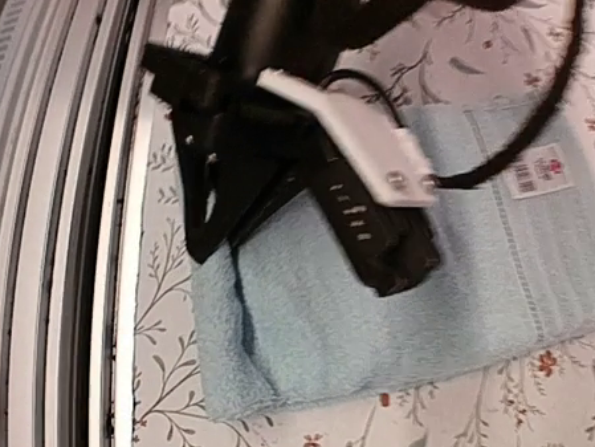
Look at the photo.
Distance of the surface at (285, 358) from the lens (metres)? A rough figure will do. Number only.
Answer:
0.22
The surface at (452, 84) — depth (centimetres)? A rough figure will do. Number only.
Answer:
28
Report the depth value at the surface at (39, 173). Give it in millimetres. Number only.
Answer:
273
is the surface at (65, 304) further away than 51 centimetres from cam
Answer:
no
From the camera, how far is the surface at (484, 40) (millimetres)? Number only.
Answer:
297
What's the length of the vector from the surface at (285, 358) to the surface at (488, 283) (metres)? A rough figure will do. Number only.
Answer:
0.12
